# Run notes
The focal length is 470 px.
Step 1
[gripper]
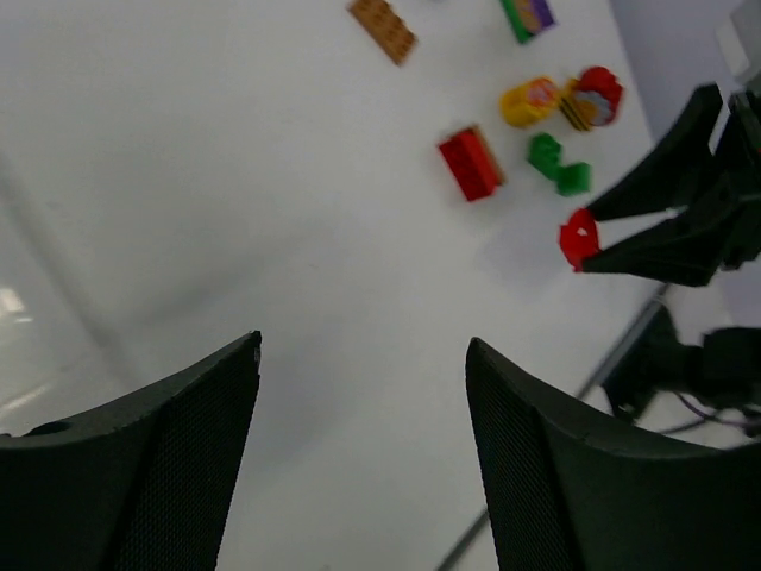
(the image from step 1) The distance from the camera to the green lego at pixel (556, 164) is 20.3 in.
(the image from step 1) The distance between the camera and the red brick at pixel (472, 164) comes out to 16.5 in.
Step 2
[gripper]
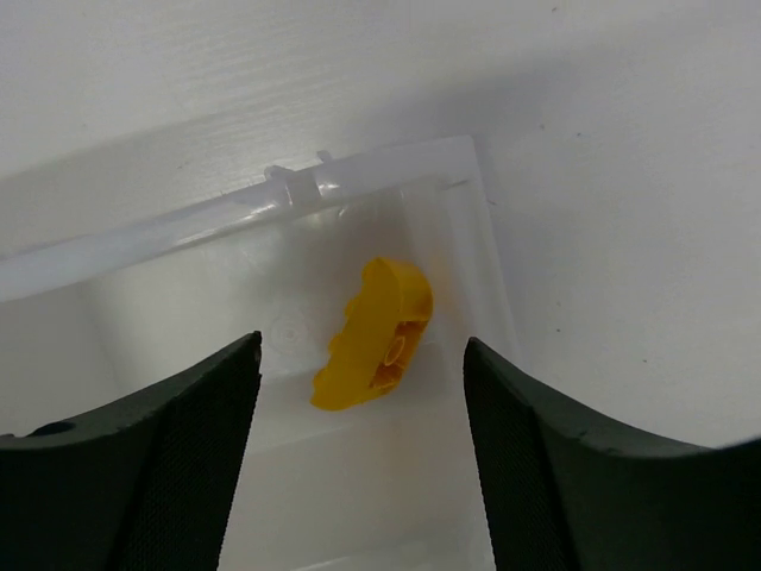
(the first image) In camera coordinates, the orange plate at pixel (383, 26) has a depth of 15.6 in.
